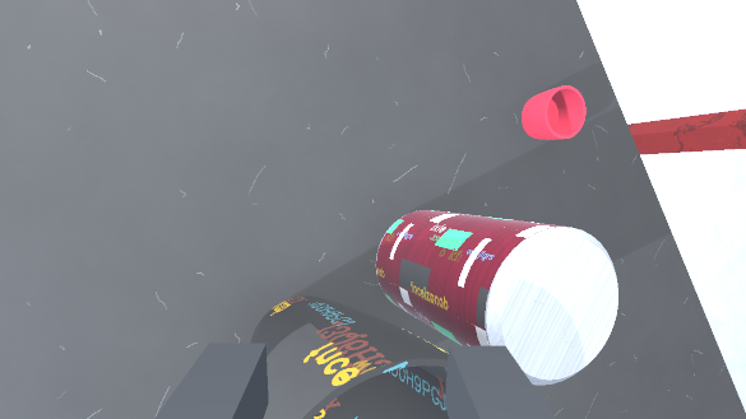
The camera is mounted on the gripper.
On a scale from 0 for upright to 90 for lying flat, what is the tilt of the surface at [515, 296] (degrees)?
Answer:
90
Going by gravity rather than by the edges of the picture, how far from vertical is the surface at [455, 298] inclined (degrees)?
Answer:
0
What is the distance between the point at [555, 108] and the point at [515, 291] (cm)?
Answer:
19.0
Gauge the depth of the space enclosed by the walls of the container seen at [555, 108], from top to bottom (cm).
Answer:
2.0
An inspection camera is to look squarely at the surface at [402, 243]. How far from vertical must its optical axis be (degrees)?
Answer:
90
